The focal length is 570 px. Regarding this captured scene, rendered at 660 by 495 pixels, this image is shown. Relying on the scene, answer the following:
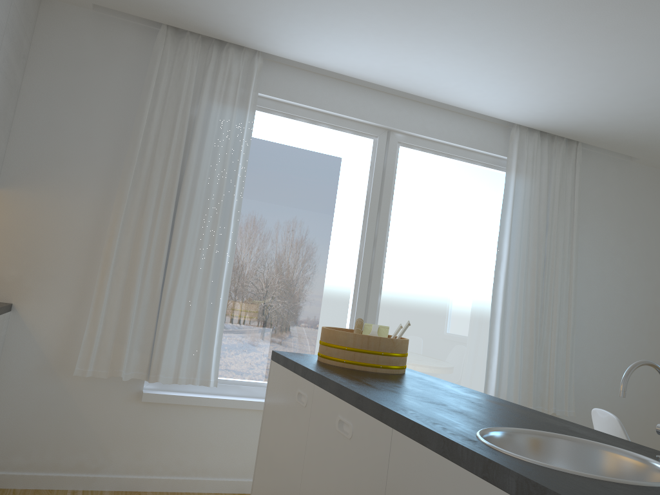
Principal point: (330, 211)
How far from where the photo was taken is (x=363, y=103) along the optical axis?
13.0ft

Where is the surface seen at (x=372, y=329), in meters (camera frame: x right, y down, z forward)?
(0.19, 0.53, 2.58)

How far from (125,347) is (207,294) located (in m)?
0.53

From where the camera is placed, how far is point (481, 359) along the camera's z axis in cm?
421

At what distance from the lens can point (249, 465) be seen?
11.3 ft

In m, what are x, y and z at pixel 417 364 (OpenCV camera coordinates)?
(0.62, 1.08, 4.02)

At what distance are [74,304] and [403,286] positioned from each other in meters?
2.13

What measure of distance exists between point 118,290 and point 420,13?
7.33 ft

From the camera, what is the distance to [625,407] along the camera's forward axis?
4.52m

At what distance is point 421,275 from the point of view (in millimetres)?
4106

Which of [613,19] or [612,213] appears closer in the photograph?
[613,19]

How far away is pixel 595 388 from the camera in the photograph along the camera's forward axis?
174 inches

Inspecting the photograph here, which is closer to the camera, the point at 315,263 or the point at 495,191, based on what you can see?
the point at 315,263

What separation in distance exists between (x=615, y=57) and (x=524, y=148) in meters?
1.31

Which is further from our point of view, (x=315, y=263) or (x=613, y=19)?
(x=315, y=263)

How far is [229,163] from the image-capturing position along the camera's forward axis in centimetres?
358

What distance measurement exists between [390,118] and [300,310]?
58.1 inches

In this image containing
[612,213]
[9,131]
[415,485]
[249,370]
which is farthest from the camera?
[612,213]

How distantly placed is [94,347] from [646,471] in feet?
9.04

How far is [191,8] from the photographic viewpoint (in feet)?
10.5

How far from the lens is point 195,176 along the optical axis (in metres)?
3.44

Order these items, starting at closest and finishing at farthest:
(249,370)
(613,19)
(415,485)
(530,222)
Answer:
(415,485) → (613,19) → (249,370) → (530,222)

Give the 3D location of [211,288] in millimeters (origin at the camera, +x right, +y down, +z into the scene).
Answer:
(-713, 464, 3437)
